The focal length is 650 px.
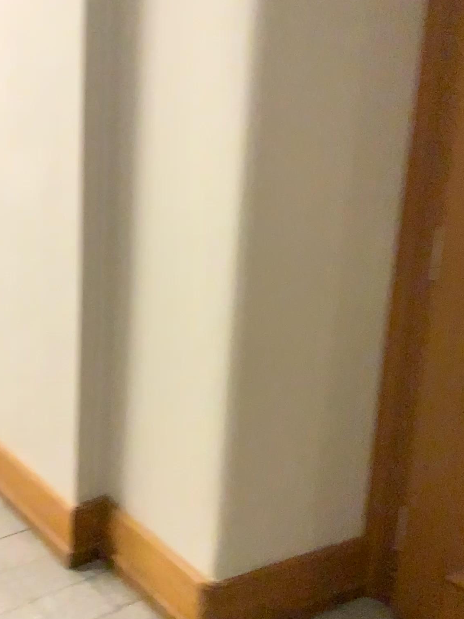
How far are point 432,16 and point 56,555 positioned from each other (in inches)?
86.5

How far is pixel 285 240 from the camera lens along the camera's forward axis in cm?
187

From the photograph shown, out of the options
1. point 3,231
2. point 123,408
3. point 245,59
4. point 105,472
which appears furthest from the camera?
point 3,231

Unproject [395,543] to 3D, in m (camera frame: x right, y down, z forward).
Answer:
(0.54, 0.78, 2.16)

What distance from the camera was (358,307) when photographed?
2081 millimetres

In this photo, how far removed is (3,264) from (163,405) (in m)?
0.97

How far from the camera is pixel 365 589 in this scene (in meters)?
2.25

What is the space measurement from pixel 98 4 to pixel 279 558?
6.14 ft

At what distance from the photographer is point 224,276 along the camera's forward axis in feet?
5.93

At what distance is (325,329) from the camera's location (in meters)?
2.03

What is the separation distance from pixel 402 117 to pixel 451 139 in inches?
8.2

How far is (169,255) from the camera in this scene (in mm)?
1938

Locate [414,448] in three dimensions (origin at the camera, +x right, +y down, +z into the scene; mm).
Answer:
(574, 438, 2039)

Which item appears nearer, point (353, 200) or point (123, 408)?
point (353, 200)

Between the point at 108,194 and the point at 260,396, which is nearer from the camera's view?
the point at 260,396

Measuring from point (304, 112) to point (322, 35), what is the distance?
214 mm

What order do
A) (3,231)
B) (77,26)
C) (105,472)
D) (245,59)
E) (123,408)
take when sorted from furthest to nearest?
(3,231) > (105,472) > (123,408) > (77,26) > (245,59)

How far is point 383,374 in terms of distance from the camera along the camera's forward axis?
2.14 metres

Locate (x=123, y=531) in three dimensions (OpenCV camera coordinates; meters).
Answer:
(-0.37, 0.75, 2.23)

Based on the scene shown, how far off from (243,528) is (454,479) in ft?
2.17

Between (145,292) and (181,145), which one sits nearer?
(181,145)

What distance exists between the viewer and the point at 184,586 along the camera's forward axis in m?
2.00

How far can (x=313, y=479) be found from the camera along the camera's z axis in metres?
2.14
